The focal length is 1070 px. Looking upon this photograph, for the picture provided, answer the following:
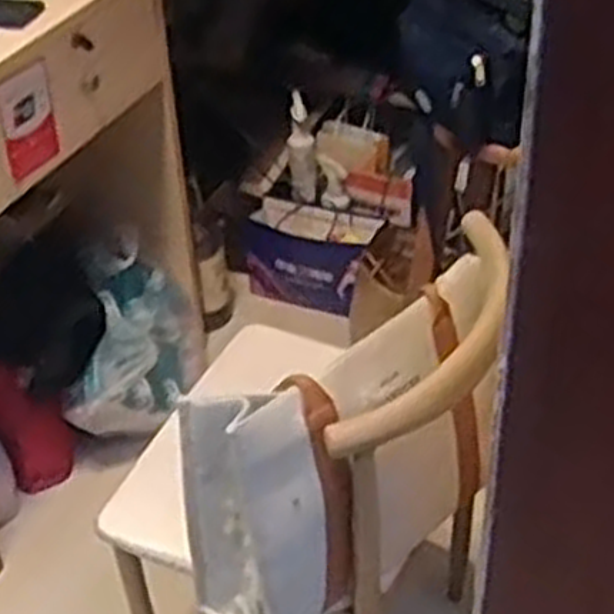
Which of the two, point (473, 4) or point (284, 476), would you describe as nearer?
point (284, 476)

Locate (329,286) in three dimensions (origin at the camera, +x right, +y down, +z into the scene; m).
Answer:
(0.040, -0.036, 1.932)

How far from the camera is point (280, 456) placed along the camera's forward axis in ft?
3.13

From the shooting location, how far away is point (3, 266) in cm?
159.7

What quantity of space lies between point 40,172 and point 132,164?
24.8cm

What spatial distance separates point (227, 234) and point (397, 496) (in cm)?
77.4

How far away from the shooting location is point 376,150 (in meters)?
2.08

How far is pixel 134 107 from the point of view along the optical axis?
1573 mm

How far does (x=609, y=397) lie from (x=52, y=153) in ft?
2.53

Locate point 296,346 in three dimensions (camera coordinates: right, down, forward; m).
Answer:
(-0.015, 0.053, 1.419)

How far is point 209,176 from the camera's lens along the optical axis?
1981 millimetres

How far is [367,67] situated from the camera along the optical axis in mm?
2040

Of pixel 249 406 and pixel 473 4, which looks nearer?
pixel 249 406

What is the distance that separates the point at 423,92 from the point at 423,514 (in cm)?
53.3

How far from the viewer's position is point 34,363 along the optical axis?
1603 millimetres

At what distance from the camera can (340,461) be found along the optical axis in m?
1.01

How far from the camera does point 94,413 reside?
1646 mm

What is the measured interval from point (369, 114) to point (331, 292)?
371 mm

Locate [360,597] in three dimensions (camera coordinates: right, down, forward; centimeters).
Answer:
(5.7, 30.8, 111.8)

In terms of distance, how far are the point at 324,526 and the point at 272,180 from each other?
107.3cm
